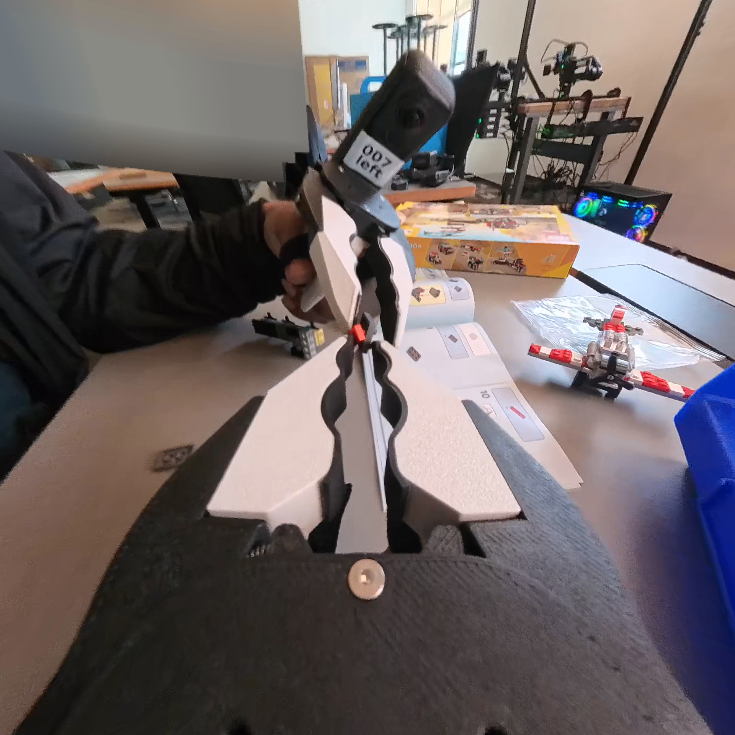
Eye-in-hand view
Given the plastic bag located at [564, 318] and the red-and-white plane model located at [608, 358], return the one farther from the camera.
The plastic bag.
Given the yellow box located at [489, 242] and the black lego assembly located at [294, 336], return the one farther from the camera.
The yellow box.
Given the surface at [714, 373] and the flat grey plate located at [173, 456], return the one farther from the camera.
The surface at [714, 373].
